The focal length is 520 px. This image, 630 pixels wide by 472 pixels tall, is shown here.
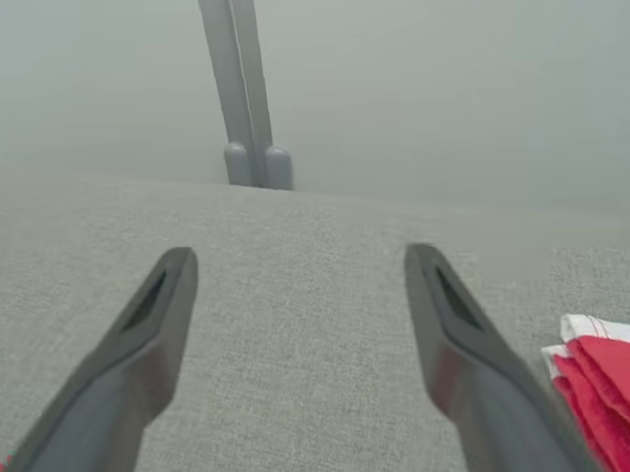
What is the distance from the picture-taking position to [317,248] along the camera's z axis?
1.319ft

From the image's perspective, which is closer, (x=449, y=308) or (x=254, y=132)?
(x=449, y=308)

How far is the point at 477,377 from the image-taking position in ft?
0.253

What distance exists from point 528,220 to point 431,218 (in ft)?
0.242

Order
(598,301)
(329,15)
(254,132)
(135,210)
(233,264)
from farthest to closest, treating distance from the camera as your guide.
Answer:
(254,132) > (329,15) > (135,210) > (233,264) > (598,301)

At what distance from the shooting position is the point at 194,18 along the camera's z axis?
2.273ft

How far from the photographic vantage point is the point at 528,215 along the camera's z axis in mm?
430

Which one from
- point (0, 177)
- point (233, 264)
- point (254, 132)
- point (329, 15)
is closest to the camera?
point (233, 264)

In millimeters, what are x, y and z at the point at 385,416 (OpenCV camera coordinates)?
(38, 97, 286)

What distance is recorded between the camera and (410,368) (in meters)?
0.310

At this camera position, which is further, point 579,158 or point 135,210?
point 579,158

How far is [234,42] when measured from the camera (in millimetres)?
700

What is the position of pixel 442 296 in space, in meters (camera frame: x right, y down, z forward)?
(0.022, 0.010, 0.092)

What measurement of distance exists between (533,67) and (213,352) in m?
0.511

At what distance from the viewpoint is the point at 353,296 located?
35.6 centimetres

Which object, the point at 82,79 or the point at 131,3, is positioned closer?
the point at 131,3

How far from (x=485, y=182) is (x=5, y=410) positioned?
0.627m

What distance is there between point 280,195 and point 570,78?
0.384 metres

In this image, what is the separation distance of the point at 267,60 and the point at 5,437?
557 mm

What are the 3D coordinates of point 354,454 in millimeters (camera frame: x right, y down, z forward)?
(20, 111, 271)

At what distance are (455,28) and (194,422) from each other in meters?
0.529

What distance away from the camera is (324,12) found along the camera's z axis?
64.1 centimetres

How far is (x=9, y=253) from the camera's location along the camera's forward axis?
41.8cm
